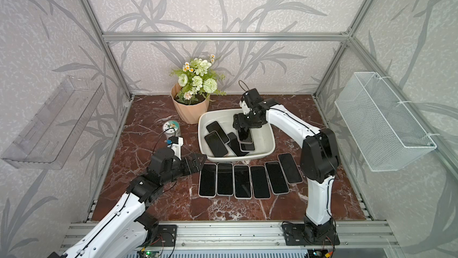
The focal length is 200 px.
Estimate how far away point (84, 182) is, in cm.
86.9
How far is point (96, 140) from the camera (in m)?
0.951
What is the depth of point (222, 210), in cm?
81.0
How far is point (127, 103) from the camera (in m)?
1.236
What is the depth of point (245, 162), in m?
0.942
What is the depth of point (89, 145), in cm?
90.2
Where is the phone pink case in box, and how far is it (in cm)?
(261, 190), 85.4 cm
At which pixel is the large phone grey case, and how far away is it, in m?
(275, 174), 0.896 m
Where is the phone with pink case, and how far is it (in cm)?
(208, 173), 90.1 cm
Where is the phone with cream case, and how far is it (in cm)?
(242, 177), 88.6 cm
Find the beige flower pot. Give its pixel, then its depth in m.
(194, 113), 0.988 m
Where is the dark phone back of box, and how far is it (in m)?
(214, 126), 1.073 m
